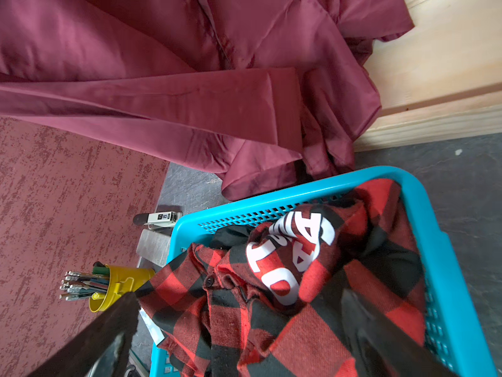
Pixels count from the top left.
Cropping away the half of the image with the part of the teal basket seen at 455,341, which half would be kept, right or left? Answer: left
If this photo were rotated 180 degrees, would the teal basket seen at 455,341 end up right of centre? Answer: no
